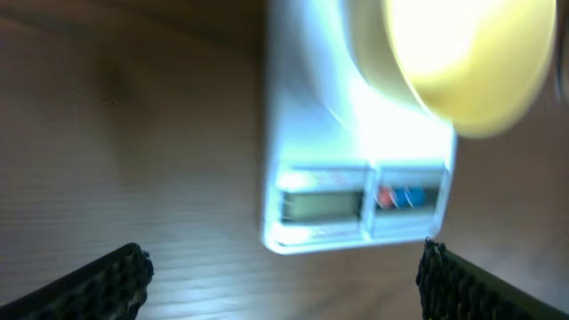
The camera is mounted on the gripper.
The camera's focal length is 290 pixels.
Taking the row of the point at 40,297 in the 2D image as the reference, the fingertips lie above it.
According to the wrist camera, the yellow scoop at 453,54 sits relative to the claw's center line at 0.052 metres up.
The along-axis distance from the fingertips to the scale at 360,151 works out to 0.110 metres.
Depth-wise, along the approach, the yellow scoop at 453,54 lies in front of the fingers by 0.126 metres.
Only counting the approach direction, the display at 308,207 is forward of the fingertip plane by 0.089 metres.
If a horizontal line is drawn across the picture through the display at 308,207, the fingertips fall below it.
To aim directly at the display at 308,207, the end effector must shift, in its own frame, down.
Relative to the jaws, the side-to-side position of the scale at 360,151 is 0.051 metres to the right.
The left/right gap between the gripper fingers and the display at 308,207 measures 0.016 metres to the right.
